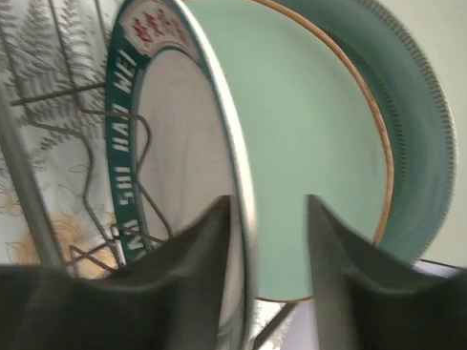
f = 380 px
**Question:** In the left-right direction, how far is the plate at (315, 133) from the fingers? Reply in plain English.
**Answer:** The TCP must translate sideways to align with the plate at (315, 133), by 2.4 cm to the right.

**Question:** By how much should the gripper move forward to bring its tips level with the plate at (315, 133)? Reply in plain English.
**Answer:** The plate at (315, 133) lies ahead of the gripper tips, along the gripper axis, by 5.4 cm.

